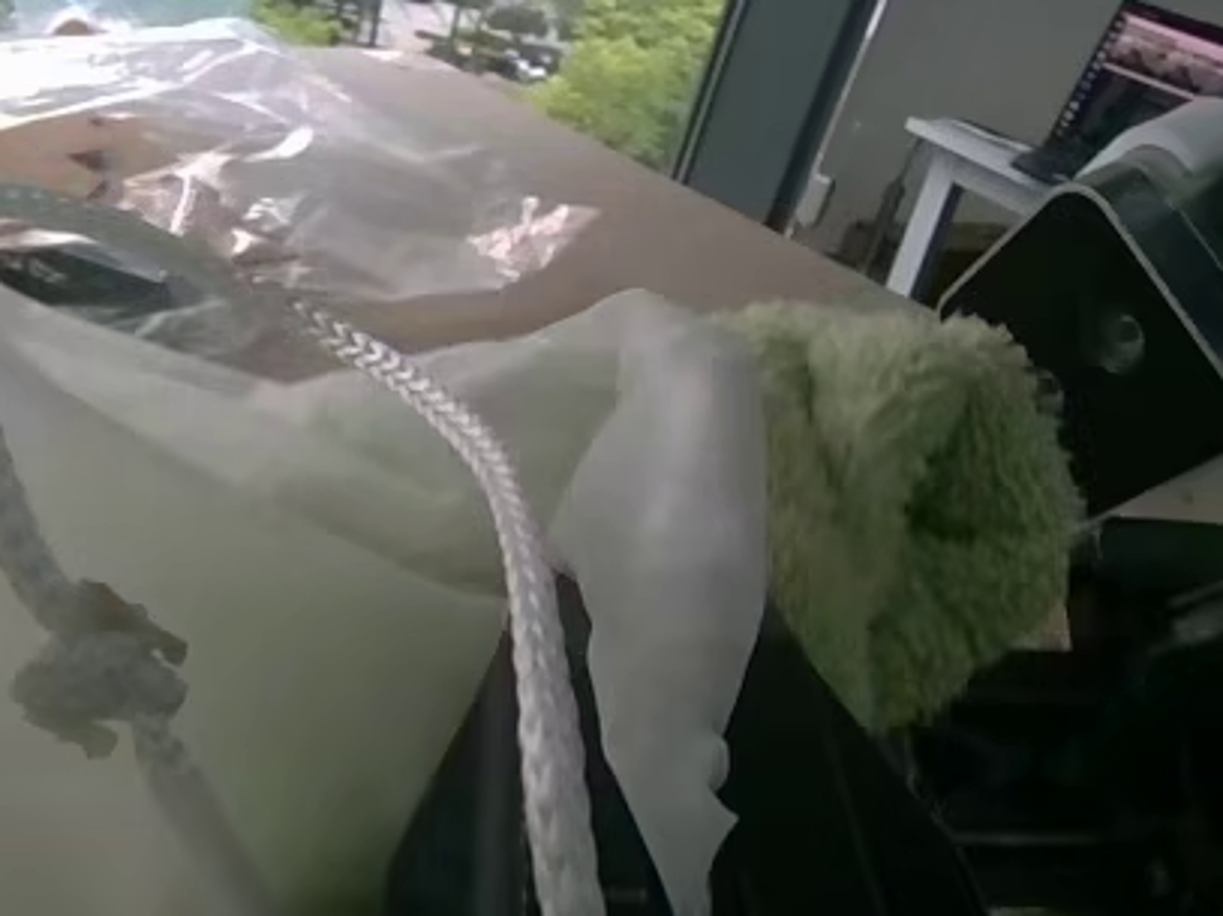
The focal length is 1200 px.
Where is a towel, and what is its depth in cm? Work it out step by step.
Pixel: (924, 506)
Endpoints: (887, 316), (949, 698)
Apparent span = √((949 - 887)² + (698 - 316)²) = 387 px
Physical span ≈ 3.6 cm
Depth = focal length · physical span / apparent span = 1200 · 3.6 / 387 = 11.2 cm
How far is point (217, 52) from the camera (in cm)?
46.7
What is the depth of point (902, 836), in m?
0.07
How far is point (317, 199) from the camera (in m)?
0.42
